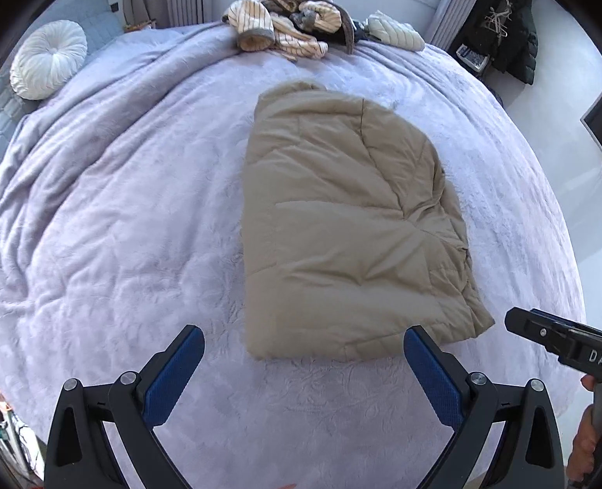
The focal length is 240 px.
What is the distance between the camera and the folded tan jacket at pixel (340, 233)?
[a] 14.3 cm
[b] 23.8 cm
[b]
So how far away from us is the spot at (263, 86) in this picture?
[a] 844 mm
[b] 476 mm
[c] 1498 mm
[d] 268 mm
[b]
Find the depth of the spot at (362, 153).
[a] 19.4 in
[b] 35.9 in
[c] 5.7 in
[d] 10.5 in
[d]
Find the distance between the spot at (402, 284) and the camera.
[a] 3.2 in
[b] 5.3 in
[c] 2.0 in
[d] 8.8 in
[d]
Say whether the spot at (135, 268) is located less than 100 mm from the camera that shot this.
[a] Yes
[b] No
[b]
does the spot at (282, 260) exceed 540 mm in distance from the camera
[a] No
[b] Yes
[a]
